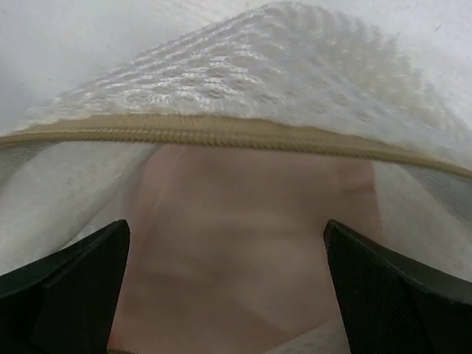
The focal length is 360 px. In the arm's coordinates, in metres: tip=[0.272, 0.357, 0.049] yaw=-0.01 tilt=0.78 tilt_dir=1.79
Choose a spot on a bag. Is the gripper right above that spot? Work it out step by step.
Bag: pixel (297, 79)
Where the gripper would land: (239, 204)
Offset right in the image ≈ 0.027 m
Offset up in the image ≈ 0.061 m
Image right, in the arm's axes = (cos(yaw), sin(yaw)) = (cos(-0.01), sin(-0.01)) = (1.000, -0.010)
Image up, in the arm's axes = (-sin(yaw), cos(yaw)) = (0.010, 1.000)
Move = offset right × image right + offset up × image up = 0.027 × (1.000, -0.010) + 0.061 × (0.010, 1.000) = (0.028, 0.061) m
Target = tip + move = (0.272, 0.357) + (0.028, 0.061) = (0.300, 0.418) m
Length of the move = √(0.028² + 0.061²) = 0.067 m
Lined up (within 0.02 m)? 0.067 ≥ 0.02, so no
